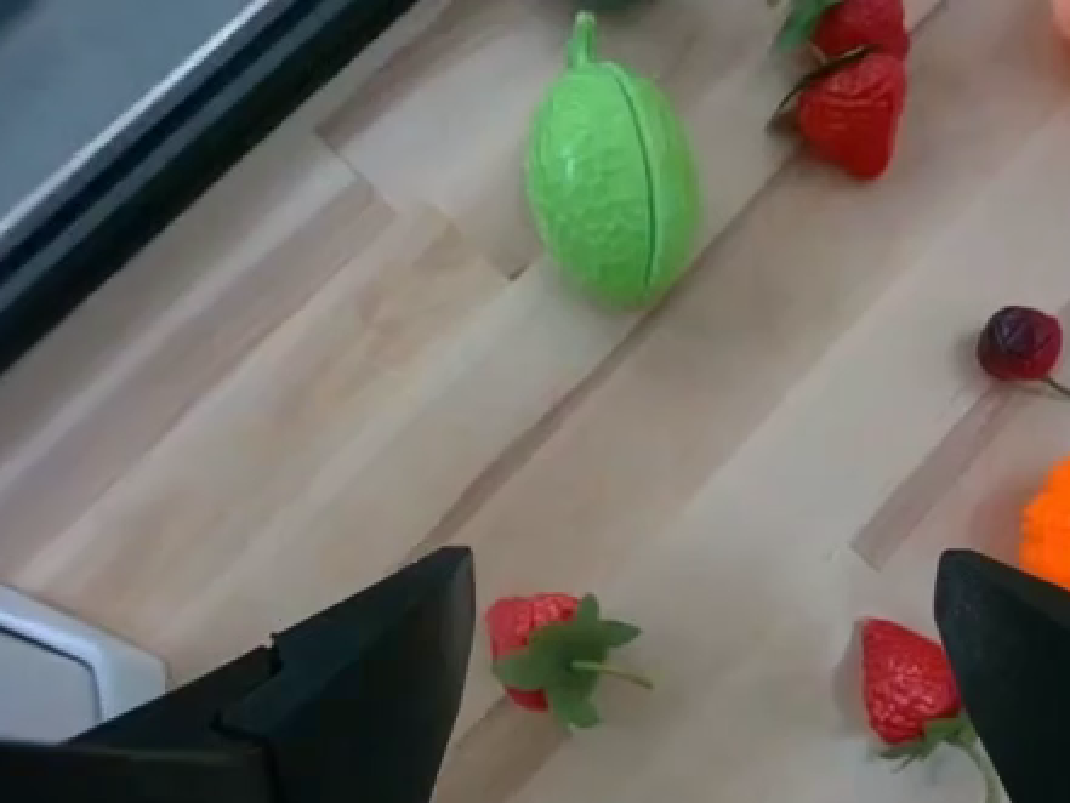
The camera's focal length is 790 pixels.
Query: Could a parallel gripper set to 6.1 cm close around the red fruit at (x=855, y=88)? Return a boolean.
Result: True
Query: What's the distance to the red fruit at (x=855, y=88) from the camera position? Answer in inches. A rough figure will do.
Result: 9 in
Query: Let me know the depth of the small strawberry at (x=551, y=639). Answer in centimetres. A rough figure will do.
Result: 20 cm
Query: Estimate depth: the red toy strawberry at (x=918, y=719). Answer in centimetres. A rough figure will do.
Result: 20 cm
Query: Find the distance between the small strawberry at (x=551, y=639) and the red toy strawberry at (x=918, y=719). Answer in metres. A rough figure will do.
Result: 0.10 m
